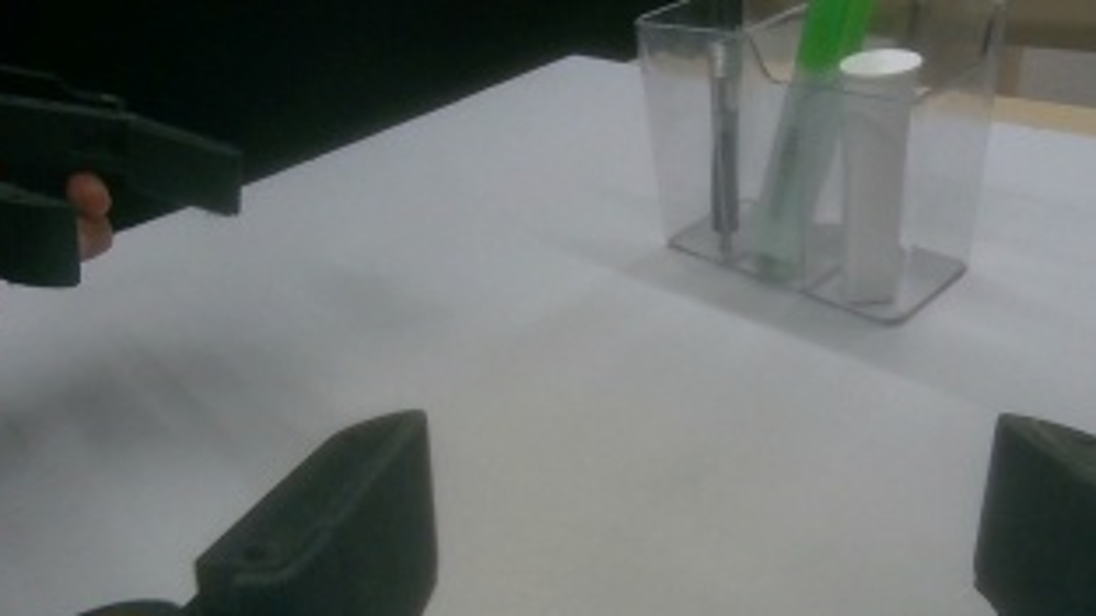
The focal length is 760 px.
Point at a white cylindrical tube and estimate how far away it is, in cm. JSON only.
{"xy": [877, 71], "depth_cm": 24.8}
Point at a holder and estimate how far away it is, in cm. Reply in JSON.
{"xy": [821, 162], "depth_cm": 27.3}
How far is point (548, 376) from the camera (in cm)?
29.8
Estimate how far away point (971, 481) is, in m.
0.229
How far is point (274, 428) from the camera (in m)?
0.295
